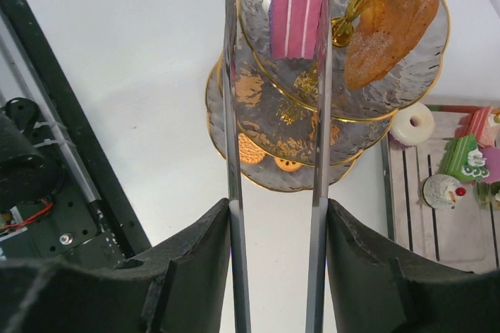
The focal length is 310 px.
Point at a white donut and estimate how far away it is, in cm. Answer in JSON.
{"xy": [413, 125], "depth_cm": 47.4}
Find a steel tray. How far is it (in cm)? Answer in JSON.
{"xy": [476, 239], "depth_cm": 48.3}
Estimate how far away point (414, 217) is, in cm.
47.0
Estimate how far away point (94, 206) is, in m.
0.39
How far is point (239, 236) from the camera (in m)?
0.13
